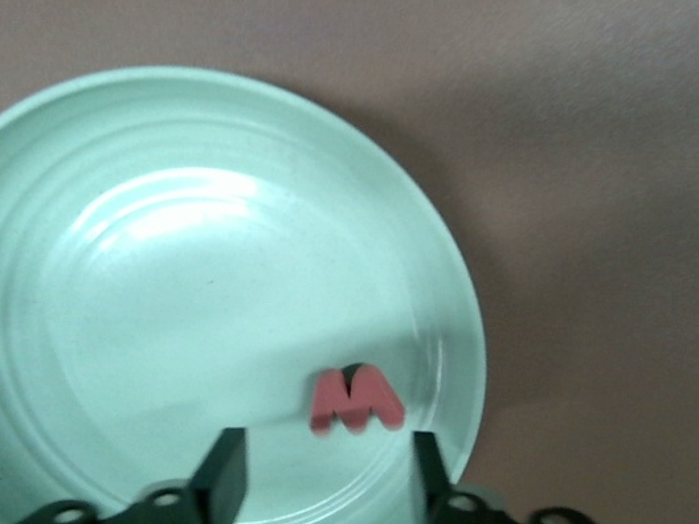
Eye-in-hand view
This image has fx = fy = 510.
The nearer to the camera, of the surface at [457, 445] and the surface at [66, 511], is the surface at [66, 511].
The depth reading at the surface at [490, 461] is 0.207 m.
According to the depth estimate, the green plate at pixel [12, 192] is 0.176 m from the camera.
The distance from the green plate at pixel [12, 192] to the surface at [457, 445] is 0.176 m.
